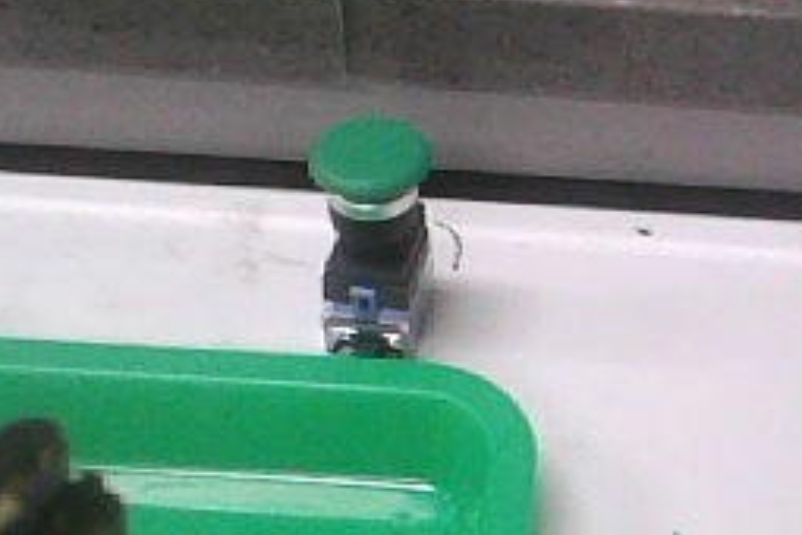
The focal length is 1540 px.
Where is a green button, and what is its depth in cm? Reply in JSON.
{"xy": [366, 162], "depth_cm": 48.3}
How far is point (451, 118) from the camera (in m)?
0.572
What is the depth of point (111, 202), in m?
0.580
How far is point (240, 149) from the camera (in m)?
0.588
